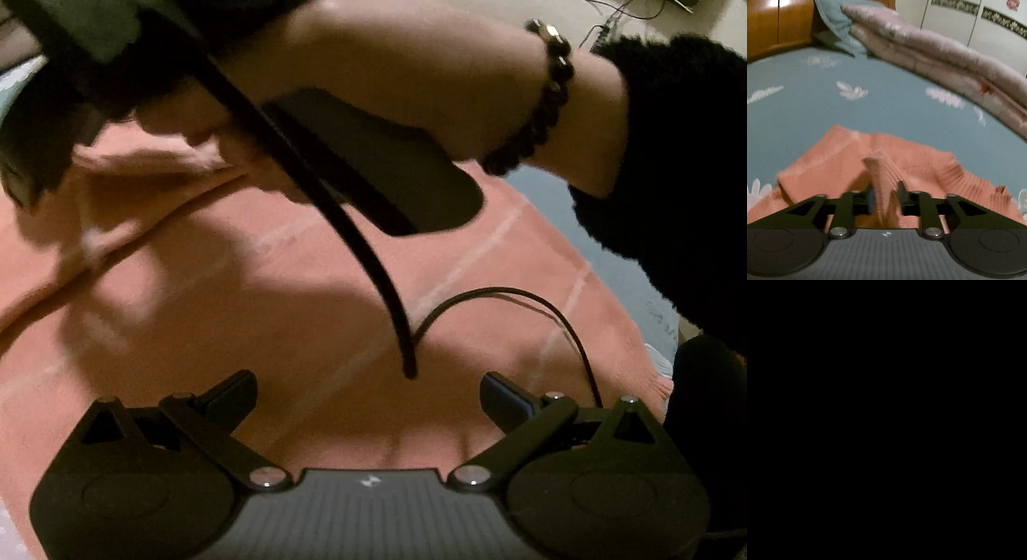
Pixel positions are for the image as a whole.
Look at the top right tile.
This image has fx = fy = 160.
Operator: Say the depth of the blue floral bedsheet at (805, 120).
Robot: Approximately 0.291 metres.
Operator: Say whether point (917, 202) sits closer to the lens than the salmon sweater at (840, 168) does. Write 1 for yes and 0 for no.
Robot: 1
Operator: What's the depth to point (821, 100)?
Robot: Its depth is about 0.356 metres.
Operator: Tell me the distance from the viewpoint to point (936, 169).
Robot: It's 0.225 metres away.
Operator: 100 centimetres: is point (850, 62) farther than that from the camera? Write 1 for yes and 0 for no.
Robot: 0
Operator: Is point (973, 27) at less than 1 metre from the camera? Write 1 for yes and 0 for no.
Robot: 0
